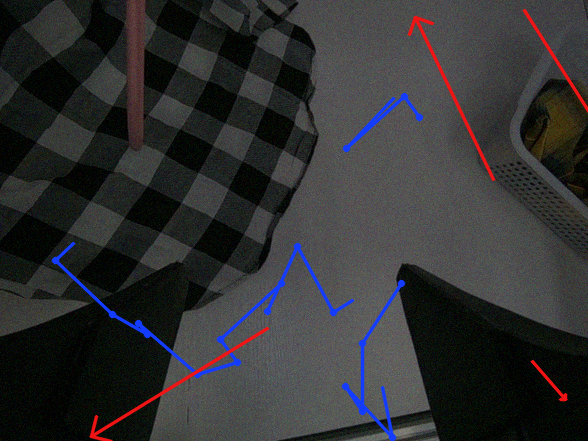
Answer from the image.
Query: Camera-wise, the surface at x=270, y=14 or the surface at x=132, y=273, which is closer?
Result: surface at x=132, y=273
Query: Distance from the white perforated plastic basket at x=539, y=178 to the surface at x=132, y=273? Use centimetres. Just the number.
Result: 51.1
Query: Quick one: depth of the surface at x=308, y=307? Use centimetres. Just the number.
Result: 44.5
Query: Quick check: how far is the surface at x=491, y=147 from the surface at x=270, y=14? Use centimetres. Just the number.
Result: 36.0
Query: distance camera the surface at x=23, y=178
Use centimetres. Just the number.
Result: 35.4
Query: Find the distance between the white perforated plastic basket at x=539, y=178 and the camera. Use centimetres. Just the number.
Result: 47.4
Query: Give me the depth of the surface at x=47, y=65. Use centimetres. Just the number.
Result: 34.7
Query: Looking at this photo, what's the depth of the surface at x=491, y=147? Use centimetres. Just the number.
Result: 52.7
